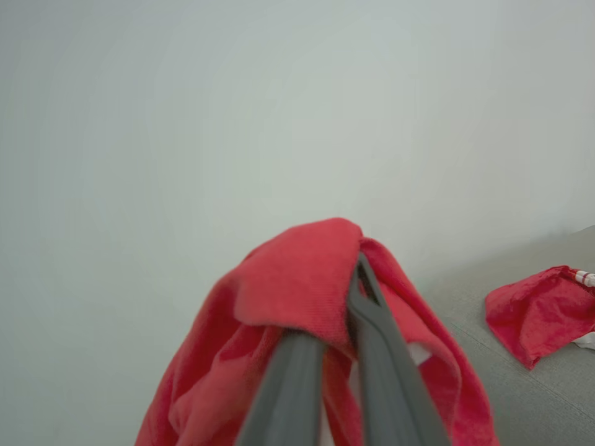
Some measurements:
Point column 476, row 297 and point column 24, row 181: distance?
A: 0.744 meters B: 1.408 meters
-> A
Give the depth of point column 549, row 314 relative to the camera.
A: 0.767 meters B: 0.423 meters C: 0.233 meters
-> B
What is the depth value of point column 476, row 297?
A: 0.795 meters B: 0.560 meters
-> B
